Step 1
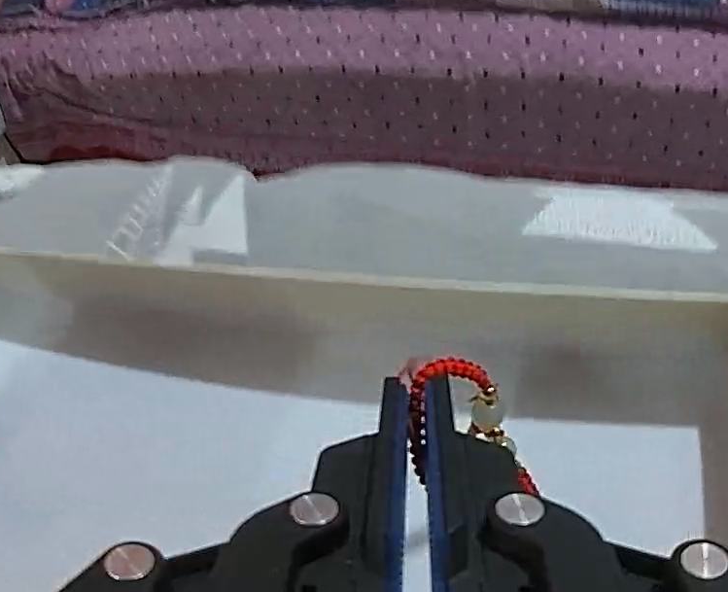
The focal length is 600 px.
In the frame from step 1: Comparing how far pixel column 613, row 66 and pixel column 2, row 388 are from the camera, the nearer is pixel column 2, row 388.
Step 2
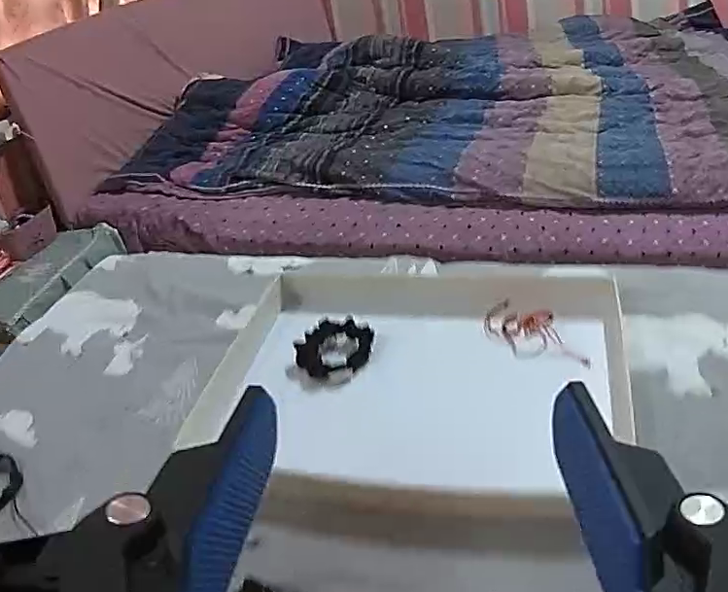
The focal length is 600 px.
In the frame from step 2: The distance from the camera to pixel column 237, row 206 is 1492 millimeters.
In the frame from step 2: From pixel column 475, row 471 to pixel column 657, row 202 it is 925 millimeters.
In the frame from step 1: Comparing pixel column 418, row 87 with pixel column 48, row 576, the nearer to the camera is pixel column 48, row 576.
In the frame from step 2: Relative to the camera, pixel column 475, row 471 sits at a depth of 411 millimeters.
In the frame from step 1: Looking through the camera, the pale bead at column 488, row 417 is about 150 millimeters away.
